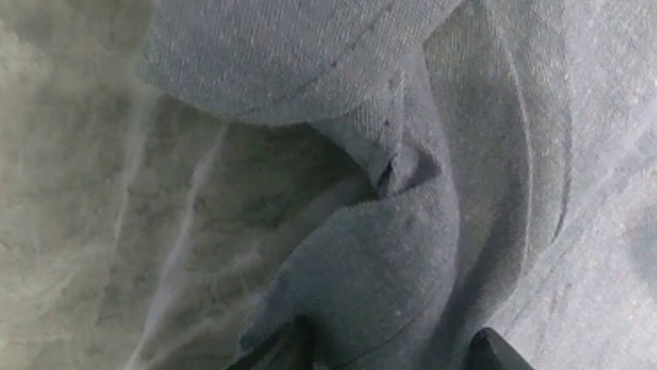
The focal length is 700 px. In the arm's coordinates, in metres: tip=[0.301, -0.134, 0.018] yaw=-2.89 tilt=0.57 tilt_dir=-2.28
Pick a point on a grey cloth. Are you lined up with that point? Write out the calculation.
Grey cloth: at (647, 78)
Where the gripper would land: (386, 338)
Offset right in the picture: about 0.066 m
Offset up in the picture: about 0.046 m
Picture right, in the arm's axes = (cos(yaw), sin(yaw)) = (cos(-2.89), sin(-2.89)) = (-0.969, -0.249)
Picture up, in the arm's axes = (-sin(yaw), cos(yaw)) = (0.249, -0.969)
Move = offset right * picture right + offset up * picture up = 0.066 * (-0.969, -0.249) + 0.046 * (0.249, -0.969) = (-0.052, -0.061) m
Goal = tip + move = (0.301, -0.134) + (-0.052, -0.061) = (0.249, -0.195) m
Length of the move = sqrt((-0.052)^2 + (-0.061)^2) = 0.080 m
Lined up (within 0.02 m)? 0.080 >= 0.02, so no
